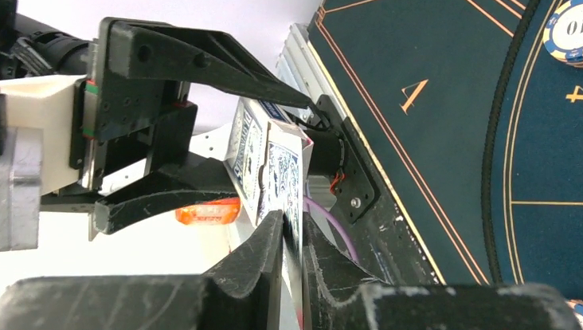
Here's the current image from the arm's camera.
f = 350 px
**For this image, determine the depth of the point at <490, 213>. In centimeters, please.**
29.4 cm

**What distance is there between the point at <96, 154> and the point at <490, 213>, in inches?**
11.8 in

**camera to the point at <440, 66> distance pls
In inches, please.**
13.8 in

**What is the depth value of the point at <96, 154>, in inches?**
7.2 in

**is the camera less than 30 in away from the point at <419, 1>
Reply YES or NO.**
YES

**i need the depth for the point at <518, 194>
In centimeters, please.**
27.3 cm

